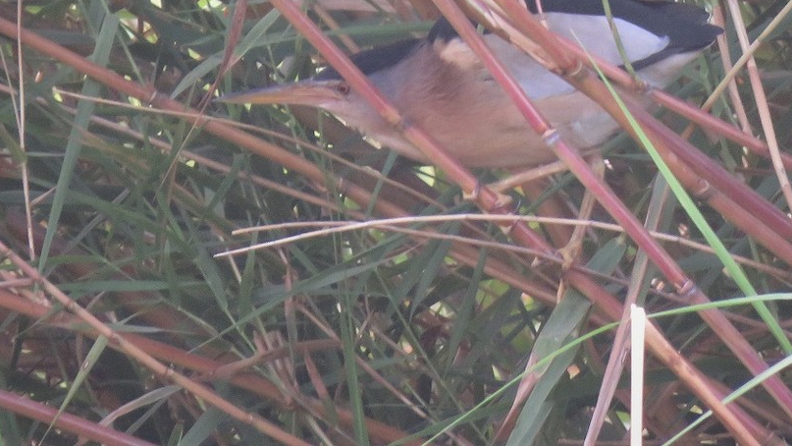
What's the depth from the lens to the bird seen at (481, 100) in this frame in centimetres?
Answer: about 118.4 centimetres
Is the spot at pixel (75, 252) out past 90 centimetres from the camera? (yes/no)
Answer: yes
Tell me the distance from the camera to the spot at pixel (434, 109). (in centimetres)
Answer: about 122.7 centimetres
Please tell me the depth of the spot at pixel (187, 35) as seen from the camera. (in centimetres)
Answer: about 116.7 centimetres
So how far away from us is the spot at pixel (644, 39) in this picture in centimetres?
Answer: about 118.9 centimetres
